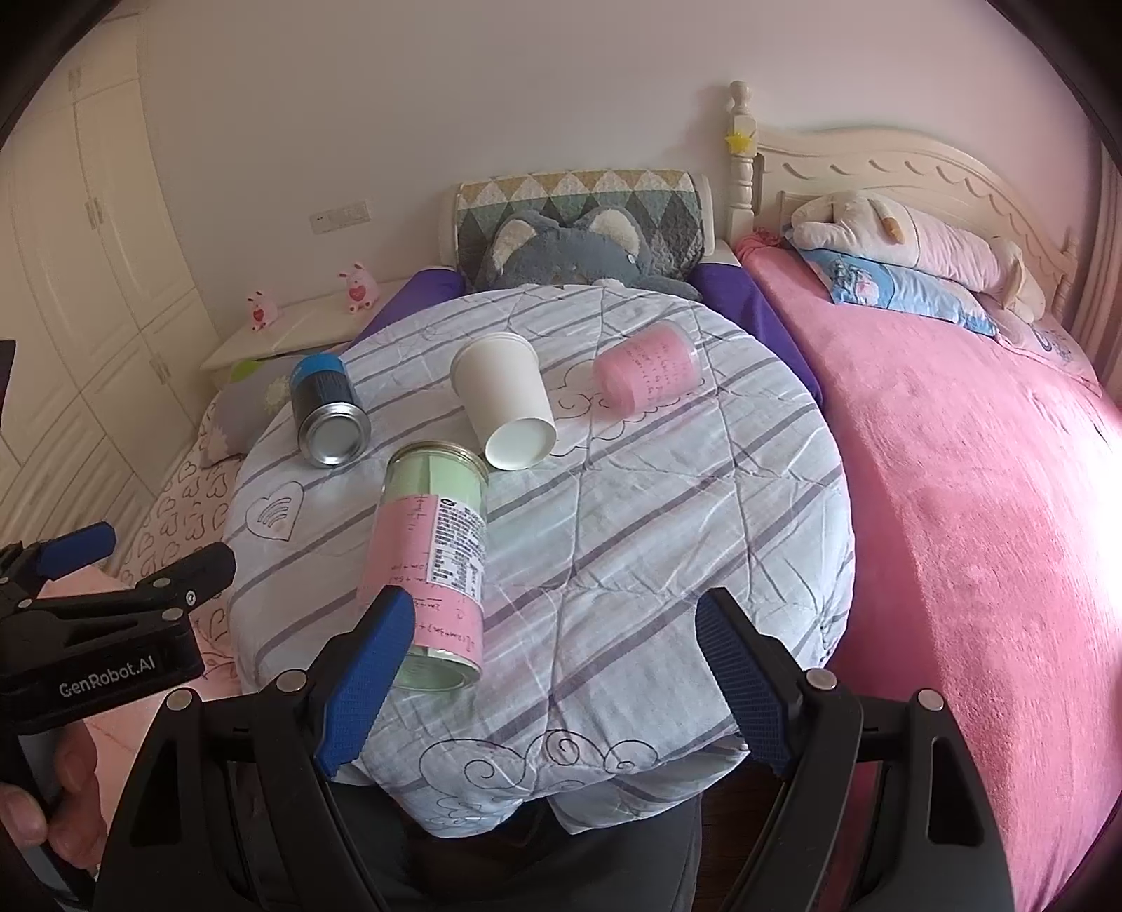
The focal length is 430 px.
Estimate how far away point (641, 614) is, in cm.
22.5
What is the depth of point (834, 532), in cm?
25.1
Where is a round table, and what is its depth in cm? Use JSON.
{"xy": [667, 506], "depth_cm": 27.5}
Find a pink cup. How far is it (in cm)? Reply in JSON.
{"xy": [649, 369], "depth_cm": 30.8}
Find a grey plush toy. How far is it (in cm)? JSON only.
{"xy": [562, 253], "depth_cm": 91.3}
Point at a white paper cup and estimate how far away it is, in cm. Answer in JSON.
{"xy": [503, 400], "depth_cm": 29.3}
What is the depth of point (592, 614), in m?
0.23
